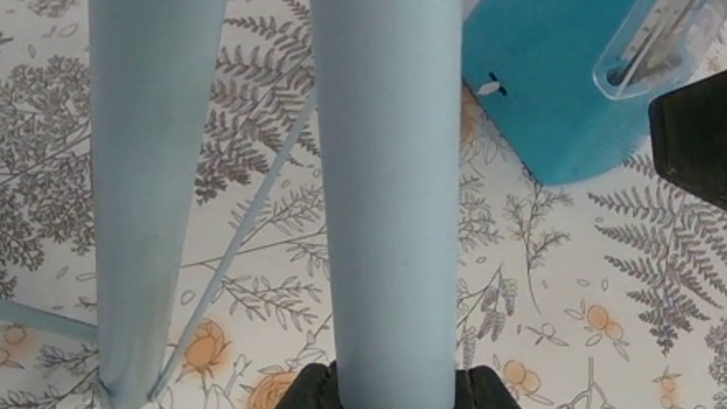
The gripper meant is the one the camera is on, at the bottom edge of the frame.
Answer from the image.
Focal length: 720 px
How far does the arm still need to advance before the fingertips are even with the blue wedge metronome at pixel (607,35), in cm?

25.1

